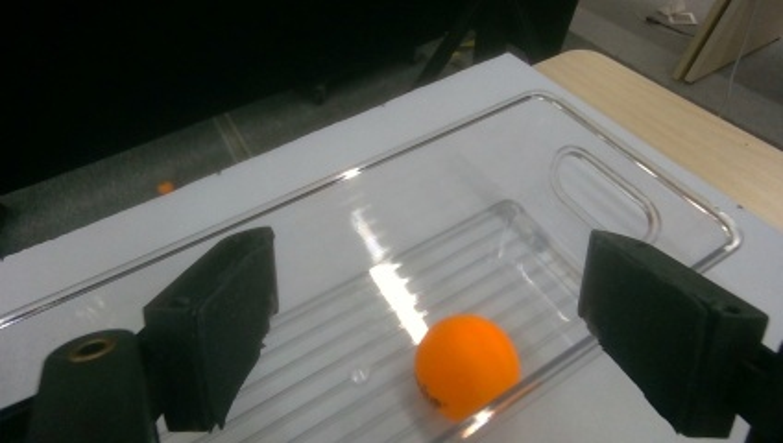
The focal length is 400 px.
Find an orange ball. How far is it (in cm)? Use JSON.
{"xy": [468, 368], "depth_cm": 14.4}
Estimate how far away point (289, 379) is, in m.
0.180
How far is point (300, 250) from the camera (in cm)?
22.1
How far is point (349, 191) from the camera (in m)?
0.248
